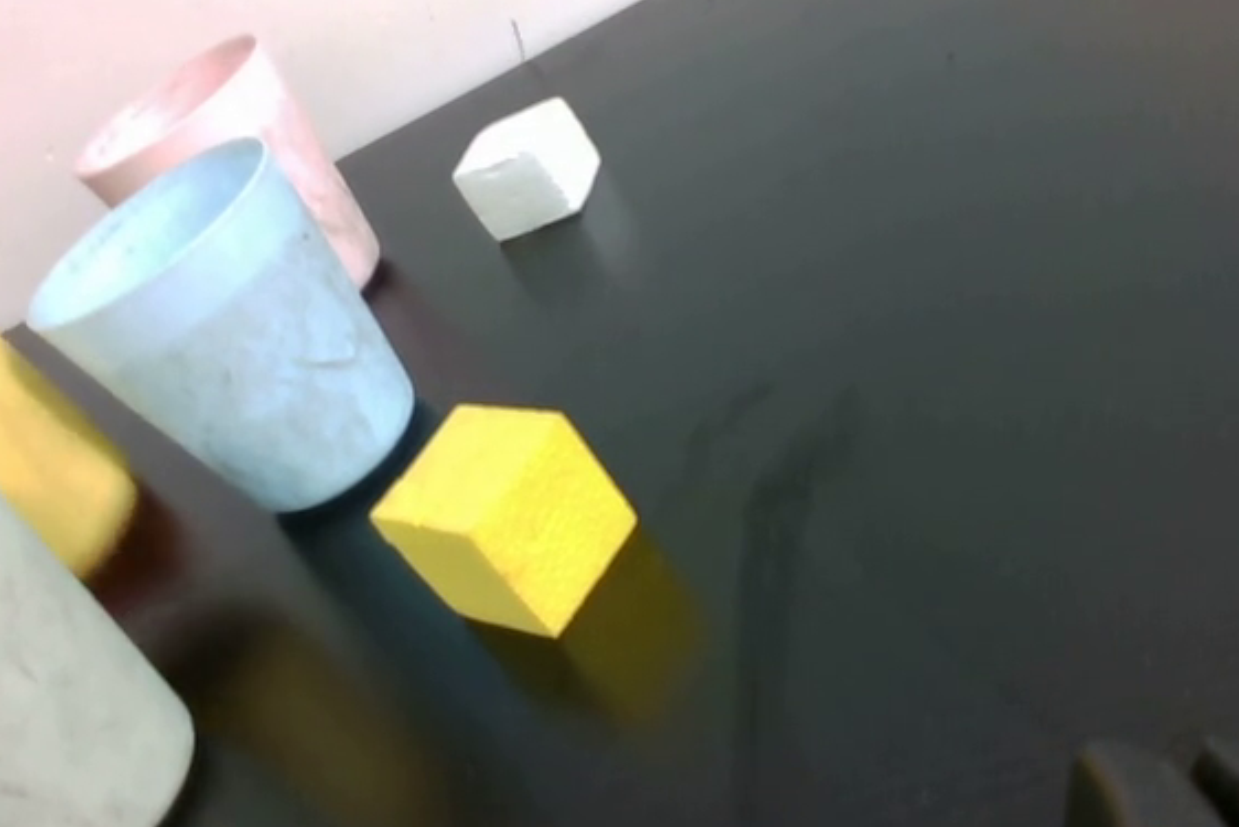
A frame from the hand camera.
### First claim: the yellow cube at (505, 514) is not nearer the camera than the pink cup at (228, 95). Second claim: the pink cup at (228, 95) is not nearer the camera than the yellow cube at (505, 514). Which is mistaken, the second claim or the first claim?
the first claim

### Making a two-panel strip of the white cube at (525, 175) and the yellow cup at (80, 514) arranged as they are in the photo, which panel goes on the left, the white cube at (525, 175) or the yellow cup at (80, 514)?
the yellow cup

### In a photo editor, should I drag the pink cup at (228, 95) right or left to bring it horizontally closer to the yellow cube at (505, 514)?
right

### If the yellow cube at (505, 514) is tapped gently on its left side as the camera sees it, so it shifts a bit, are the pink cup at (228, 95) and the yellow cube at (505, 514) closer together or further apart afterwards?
further apart

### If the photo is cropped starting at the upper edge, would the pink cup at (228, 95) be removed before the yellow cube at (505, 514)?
yes

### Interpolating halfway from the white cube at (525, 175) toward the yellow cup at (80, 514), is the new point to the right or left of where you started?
left

